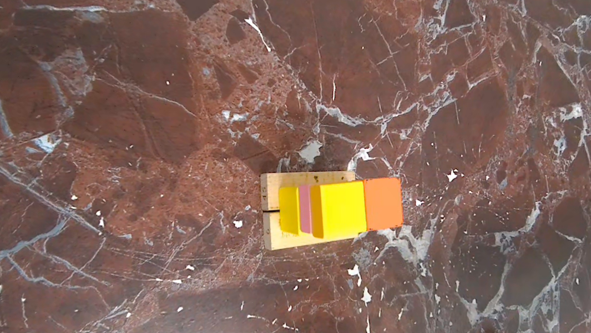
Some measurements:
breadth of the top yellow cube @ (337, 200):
33 mm
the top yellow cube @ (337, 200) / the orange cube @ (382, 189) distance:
34 mm
